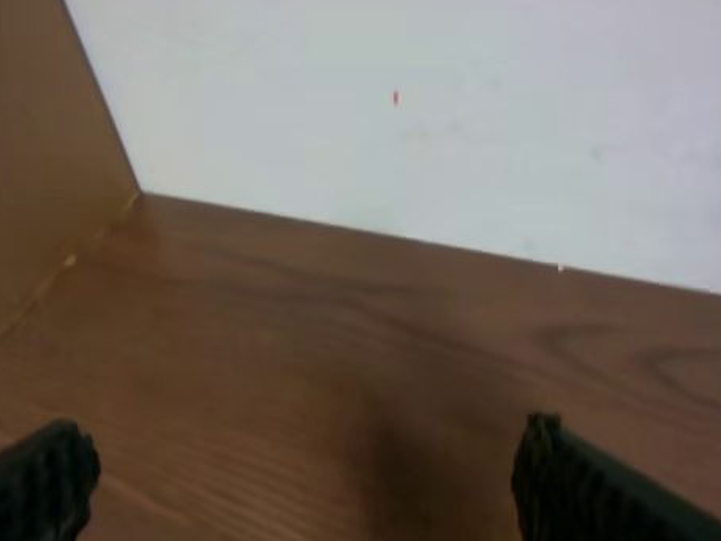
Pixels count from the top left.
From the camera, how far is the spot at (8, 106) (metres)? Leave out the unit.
0.477
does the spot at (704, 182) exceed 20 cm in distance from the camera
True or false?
True.
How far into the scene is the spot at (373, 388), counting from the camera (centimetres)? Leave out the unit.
45.6
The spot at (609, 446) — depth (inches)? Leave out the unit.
16.3
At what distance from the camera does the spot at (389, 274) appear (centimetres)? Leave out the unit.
55.1
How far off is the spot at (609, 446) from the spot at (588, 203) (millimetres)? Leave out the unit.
213
